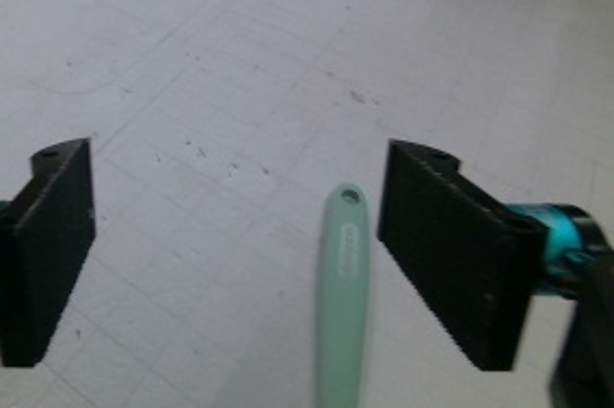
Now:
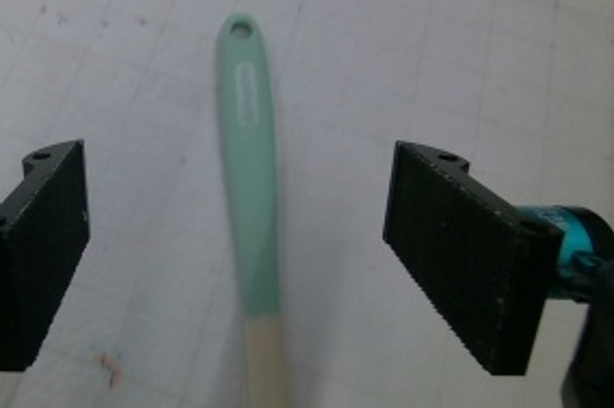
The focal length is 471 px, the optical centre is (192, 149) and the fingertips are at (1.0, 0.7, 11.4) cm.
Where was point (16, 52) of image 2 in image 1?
[159, 169]
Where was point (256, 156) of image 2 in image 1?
[349, 307]
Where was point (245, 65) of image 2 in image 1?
[350, 226]
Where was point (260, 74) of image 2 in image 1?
[362, 237]
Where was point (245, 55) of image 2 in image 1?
[351, 217]
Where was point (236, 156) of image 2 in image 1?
[331, 302]
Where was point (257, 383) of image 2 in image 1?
out of view
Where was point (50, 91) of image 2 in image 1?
[180, 205]
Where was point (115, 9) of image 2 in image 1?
[245, 156]
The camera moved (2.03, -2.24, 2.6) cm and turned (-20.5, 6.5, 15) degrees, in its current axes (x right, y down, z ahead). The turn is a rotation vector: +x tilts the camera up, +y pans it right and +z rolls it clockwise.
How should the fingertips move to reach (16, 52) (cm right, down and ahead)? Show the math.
Same point in image 1: (159, 169)
Lens distortion: small
Without the rotation = (159, 169) rotated by (20.5, -6.5, -15) degrees = (85, 12)
Parallax in x = 85 - 16 = 69 px
Pixels from centre = 85 - 192 = -107 px
Depth = (focal length × move right - pixels from centre × move ahead) / parallax = (471 × 2.03 - (-107) × 2.6) / 69 = (956.13 - (-278.2)) / 69 = 1234.33 / 69 = 17.9 cm
Right of the camera = (x - centre x) × depth / focal length = (16 - 192) × 17.9 / 471 = -6.7 cm
Down from the camera = (y - centre y) × depth / focal length = (52 - 149) × 17.9 / 471 = -3.7 cm
From the fingertips = (right, down, depth) - fingertips = (-6.7, -3.7, 17.9) - (1.0, 0.7, 11.4) = (-7.7, -4.4, 6.5) cm
Would closing now pinch that exact spot? no
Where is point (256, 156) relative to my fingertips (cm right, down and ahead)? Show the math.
Same point in image 1: (349, 307)
Lens distortion: small
Without the rotation = (349, 307) rotated by (20.5, -6.5, -15) degrees = (298, 97)
Parallax in y = 97 - 156 = -59 px
Pixels from centre = 97 - 149 = -52 px
Depth = (focal length × move down - pixels from centre × move ahead) / parallax = (471 × (-2.24) - (-52) × 2.6) / (-59) = (-1055.04 - (-135.2)) / (-59) = -919.84 / (-59) = 15.6 cm
Right of the camera = (x - centre x) × depth / focal length = (256 - 192) × 15.6 / 471 = 2.1 cm
Down from the camera = (y - centre y) × depth / focal length = (156 - 149) × 15.6 / 471 = 0.2 cm
From the fingertips = (right, down, depth) - fingertips = (2.1, 0.2, 15.6) - (1.0, 0.7, 11.4) = (1.1, -0.5, 4.2) cm
Would closing now pinch that exact spot? no
